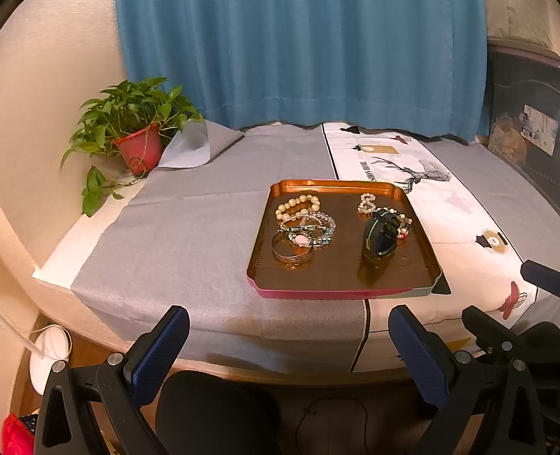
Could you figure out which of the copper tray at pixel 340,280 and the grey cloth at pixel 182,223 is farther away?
The grey cloth lies farther out.
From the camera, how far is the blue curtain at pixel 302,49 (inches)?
Its depth is about 22.1 inches.
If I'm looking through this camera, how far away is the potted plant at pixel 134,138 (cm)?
Close to 53.0 centimeters.
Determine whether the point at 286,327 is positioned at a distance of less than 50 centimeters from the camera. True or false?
True
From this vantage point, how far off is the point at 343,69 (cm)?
About 62.0 centimeters.
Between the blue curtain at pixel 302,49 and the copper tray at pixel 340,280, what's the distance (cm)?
I get 66.1 centimeters.
